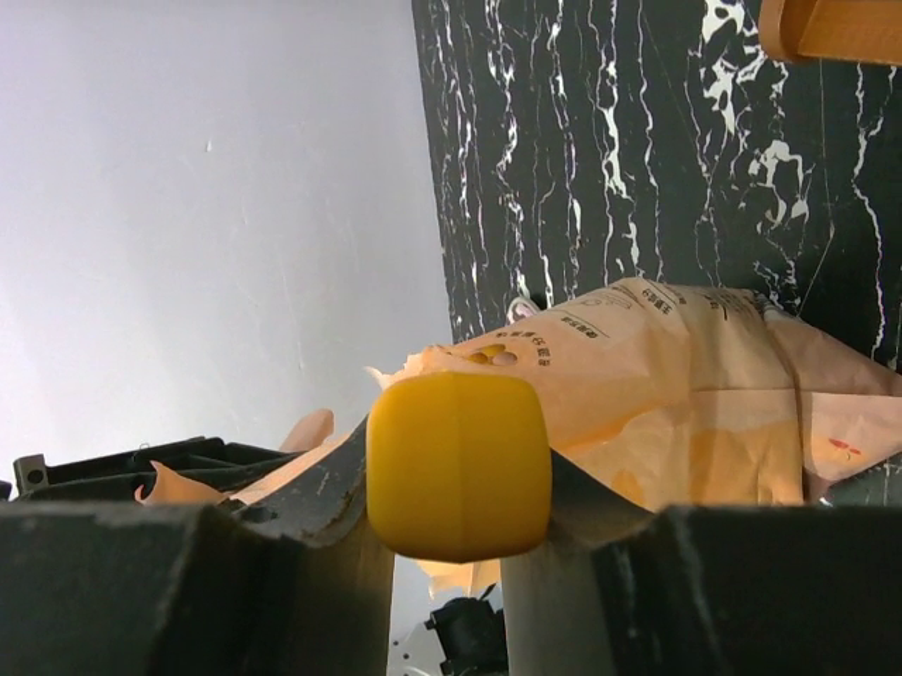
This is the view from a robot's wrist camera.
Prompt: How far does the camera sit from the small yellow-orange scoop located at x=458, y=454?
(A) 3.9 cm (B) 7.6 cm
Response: B

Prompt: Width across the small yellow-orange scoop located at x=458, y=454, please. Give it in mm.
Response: 26 mm

